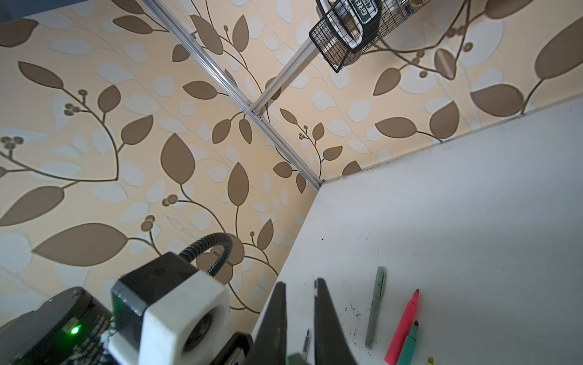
<question>For this image, determine the depth of point (258, 269). In millimeters, please. A rough figure will do. Spell it out.</question>
<answer>seven hundred twenty-five millimetres</answer>
<question>Say whether point (239, 63) is located less than 1000 millimetres from the camera that shot this.</question>
<answer>yes</answer>
<question>Give me the range from the camera to point (532, 143). In millimeters, please. A rough figure will do. Spell it out.</question>
<answer>three hundred eighty-seven millimetres</answer>
<question>Let me check the distance from point (239, 63) to point (269, 164). In millimeters, please. A rough figure will do. Spell it out.</question>
<answer>three hundred sixty-three millimetres</answer>
<question>Please compute the straight-line distance between point (258, 269) and point (221, 112). In millimeters, please. A rough figure will do. Spell it out.</question>
<answer>five hundred fifty-eight millimetres</answer>
<question>Please tell me the depth of point (221, 112) as seen from the camera. In millimeters, please. A rough figure will do. Spell it out.</question>
<answer>seven hundred seventy-three millimetres</answer>
<question>Give the depth of point (361, 16) relative to the camera. In millimeters, please. A rough figure will do. Spell it out.</question>
<answer>three hundred forty-six millimetres</answer>
